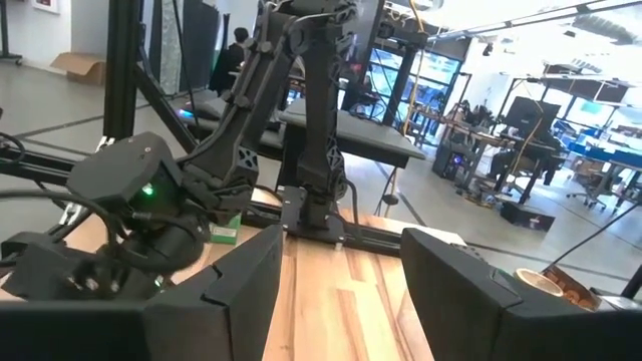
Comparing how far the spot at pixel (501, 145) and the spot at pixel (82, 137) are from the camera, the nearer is the spot at pixel (82, 137).
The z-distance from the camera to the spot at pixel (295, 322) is 1.4 ft.
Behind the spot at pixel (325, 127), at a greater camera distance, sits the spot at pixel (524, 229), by 11.0 ft.
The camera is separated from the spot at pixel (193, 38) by 14.0 ft.
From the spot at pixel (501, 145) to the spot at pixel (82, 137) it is 15.4 ft.
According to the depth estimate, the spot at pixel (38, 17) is 14.2 ft from the camera.
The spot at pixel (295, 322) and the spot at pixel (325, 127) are 0.9 ft apart.
